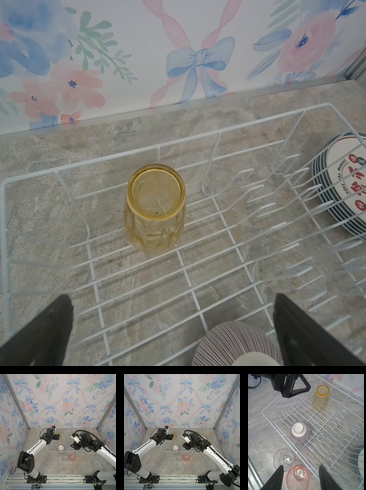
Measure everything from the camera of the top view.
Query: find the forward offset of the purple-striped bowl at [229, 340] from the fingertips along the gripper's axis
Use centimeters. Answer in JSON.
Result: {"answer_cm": 6.1}
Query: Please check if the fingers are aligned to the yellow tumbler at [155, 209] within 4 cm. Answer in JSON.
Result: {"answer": true}
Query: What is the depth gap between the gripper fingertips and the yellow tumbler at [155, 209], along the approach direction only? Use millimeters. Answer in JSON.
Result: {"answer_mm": 114}
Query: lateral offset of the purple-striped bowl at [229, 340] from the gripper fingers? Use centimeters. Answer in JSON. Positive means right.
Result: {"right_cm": 6.1}
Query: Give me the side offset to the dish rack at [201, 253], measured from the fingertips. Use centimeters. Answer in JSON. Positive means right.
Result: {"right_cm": 4.5}
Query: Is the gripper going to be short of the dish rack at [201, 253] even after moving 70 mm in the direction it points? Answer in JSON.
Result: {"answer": true}
